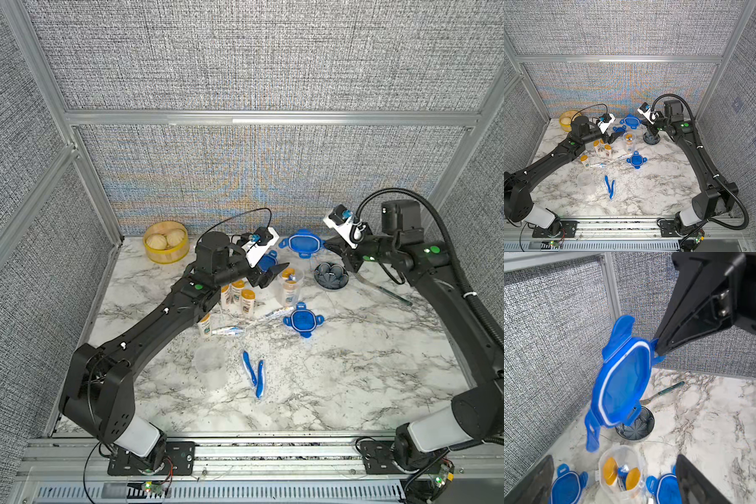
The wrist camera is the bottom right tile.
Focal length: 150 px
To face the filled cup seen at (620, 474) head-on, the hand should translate 15 millimetres to the right and 160 millimetres down.
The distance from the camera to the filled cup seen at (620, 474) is 249 millimetres.
